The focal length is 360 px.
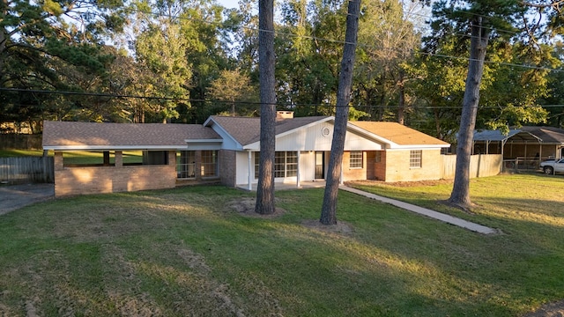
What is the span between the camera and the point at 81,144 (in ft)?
50.2

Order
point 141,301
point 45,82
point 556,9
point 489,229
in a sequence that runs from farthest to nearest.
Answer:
1. point 45,82
2. point 556,9
3. point 489,229
4. point 141,301

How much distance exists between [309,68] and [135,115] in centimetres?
1735

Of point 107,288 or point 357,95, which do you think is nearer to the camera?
point 107,288

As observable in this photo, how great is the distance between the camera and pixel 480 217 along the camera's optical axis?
13109 mm

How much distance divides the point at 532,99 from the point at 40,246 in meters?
29.5

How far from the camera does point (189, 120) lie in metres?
37.8

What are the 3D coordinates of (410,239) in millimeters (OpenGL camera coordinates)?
(3660, -2302, -10172)

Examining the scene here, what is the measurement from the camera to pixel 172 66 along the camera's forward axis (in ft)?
98.2

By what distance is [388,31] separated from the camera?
94.1 feet

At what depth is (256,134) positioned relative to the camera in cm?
1898

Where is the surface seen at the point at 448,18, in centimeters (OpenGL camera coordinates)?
(676, 572, -1450)

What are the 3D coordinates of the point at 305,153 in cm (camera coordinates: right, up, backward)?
(134, 28, -2041)

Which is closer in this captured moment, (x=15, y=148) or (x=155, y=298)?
(x=155, y=298)

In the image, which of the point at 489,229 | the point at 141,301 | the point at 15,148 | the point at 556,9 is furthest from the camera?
the point at 15,148

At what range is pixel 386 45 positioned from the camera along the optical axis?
27734 mm

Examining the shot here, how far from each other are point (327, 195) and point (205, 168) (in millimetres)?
10855

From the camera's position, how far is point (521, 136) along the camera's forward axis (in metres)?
33.1

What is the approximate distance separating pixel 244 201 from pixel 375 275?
7487 mm

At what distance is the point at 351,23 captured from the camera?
35.5 feet

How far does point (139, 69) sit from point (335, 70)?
659 inches

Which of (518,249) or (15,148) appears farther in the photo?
(15,148)

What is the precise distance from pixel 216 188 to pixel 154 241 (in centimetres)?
879
